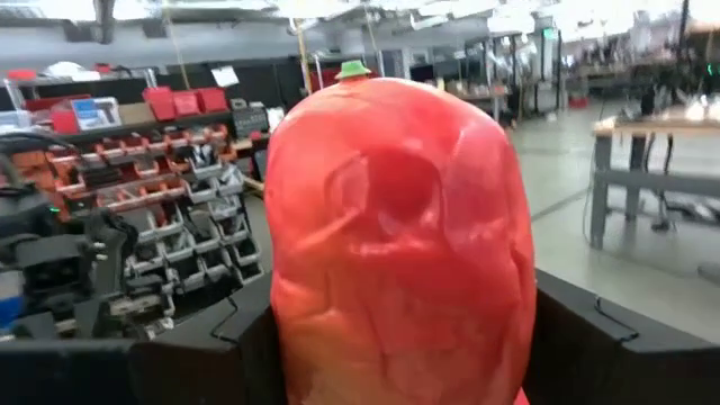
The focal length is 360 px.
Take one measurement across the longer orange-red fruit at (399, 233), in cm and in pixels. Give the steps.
Actual span ≈ 5.7 cm
Opposite edges: (270, 233), (531, 233)
Span in the image = 531 - 270 = 261 px
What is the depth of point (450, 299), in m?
0.070
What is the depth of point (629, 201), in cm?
268.6
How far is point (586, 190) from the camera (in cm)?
351.3
